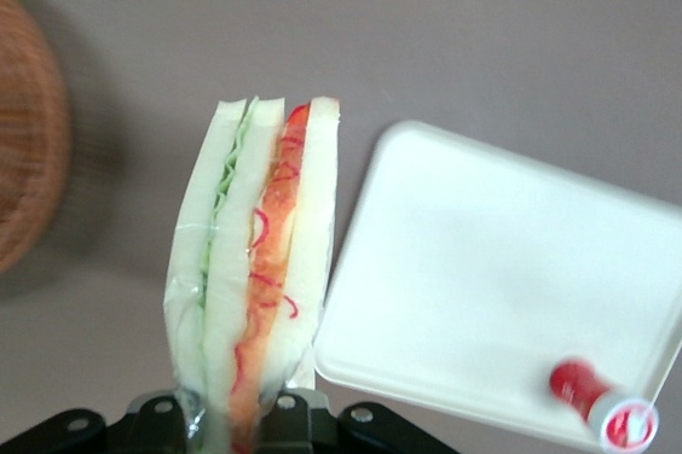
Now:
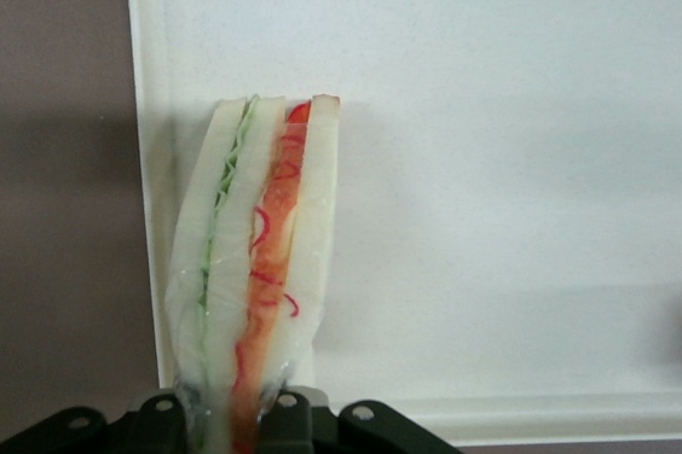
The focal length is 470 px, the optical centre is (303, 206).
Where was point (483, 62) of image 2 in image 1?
[495, 240]
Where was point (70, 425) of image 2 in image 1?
on the gripper
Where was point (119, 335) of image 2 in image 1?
hidden
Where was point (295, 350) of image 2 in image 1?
moved
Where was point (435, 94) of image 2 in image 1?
[473, 247]
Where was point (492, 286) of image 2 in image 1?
[472, 338]
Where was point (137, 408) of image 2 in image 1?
on the gripper
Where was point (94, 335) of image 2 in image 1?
hidden
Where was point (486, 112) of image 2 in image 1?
[491, 261]
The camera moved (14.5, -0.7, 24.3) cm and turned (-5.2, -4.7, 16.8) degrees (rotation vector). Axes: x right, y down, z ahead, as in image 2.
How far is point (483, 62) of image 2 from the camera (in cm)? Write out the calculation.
In image 1: (495, 240)
Lens distortion: small
With the camera's turn undone = (495, 240) rotated by (5.2, 4.7, -16.8) degrees = (537, 133)
Parallax in y = 133 - 62 = 71 px
Pixels from centre = 133 - 206 = -73 px
Depth = (focal length * move down - pixels from centre * move ahead) / parallax = (470 * (-0.7) - (-73) * 24.3) / 71 = (-329 - (-1773.9)) / 71 = 1444.9 / 71 = 20.4 cm
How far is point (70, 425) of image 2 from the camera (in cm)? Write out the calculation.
In image 1: it moves with the camera, so can't triangulate
Depth ≈ 10.5 cm
